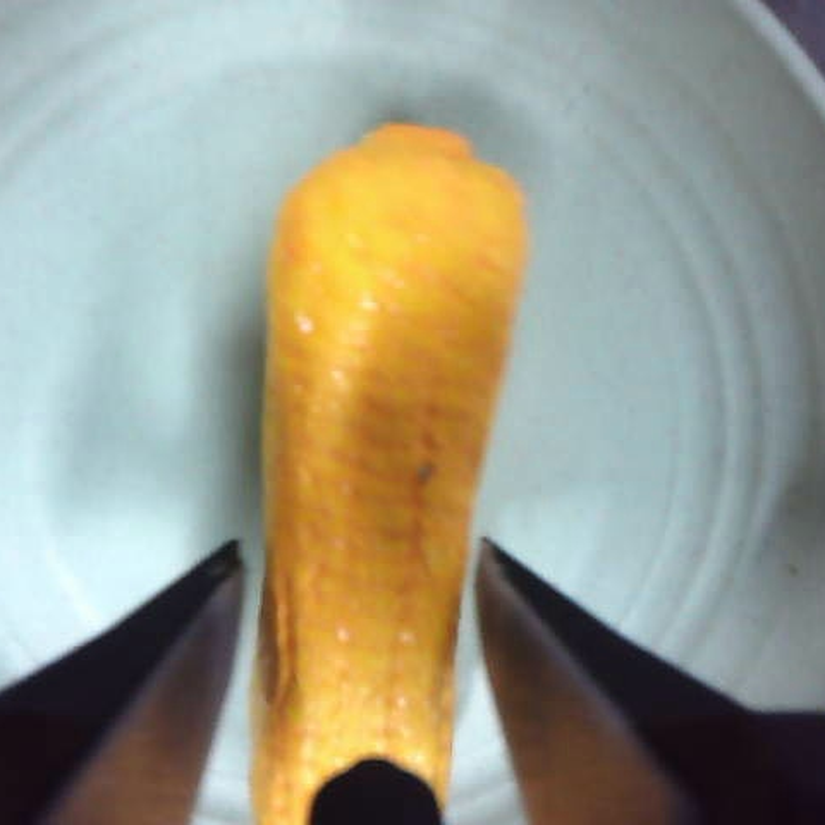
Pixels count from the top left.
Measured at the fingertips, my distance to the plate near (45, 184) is 0.08 metres.
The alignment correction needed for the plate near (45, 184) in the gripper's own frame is 0.05 metres left and 0.06 metres up.
